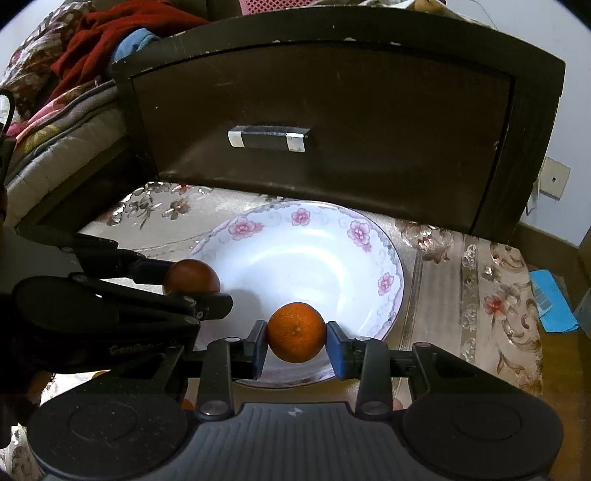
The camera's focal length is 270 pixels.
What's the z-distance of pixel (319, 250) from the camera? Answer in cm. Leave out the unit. 25
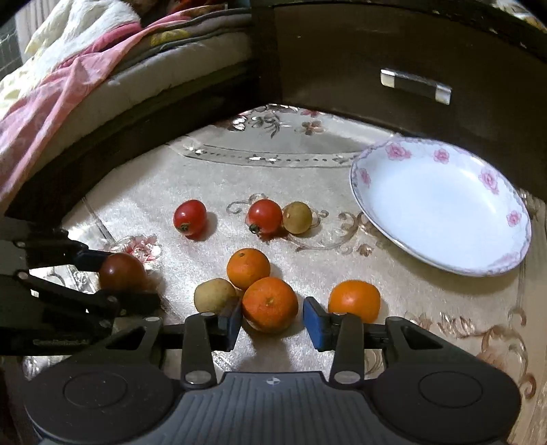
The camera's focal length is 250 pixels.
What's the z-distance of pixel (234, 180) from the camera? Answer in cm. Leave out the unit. 27
